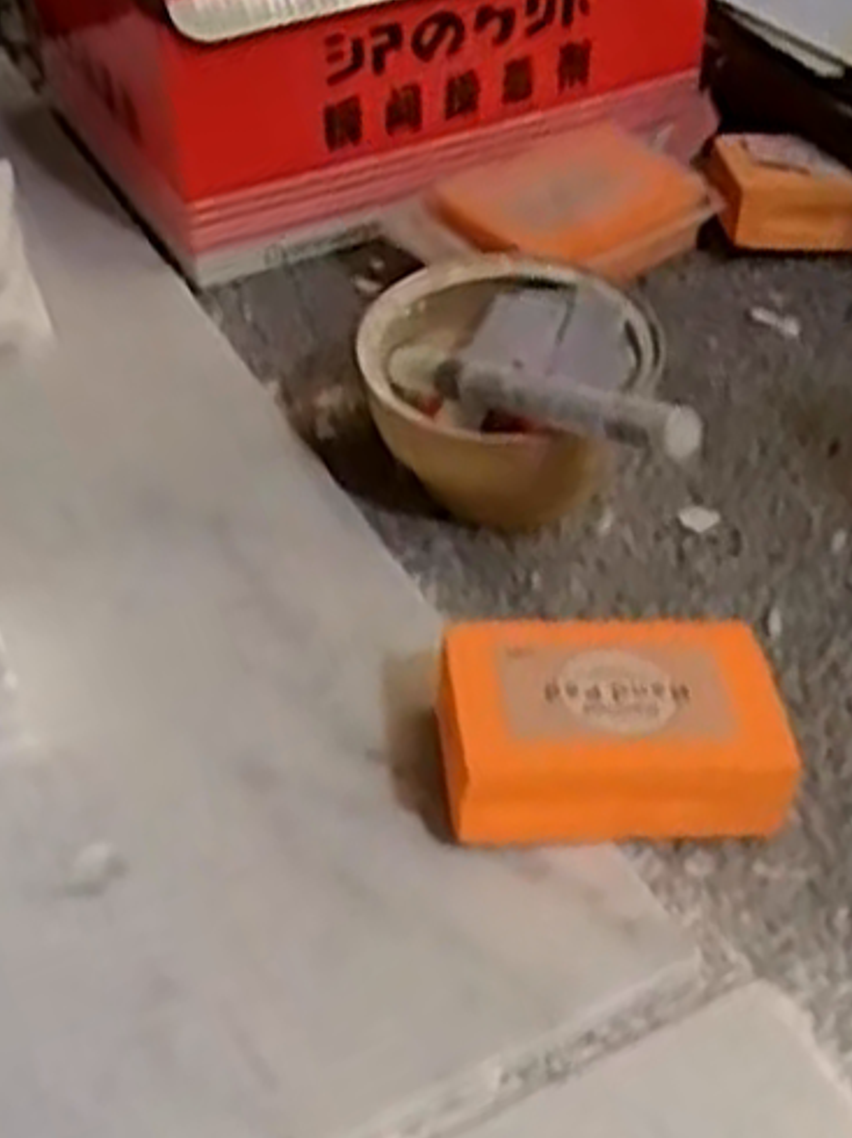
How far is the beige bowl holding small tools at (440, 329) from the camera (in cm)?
54.9
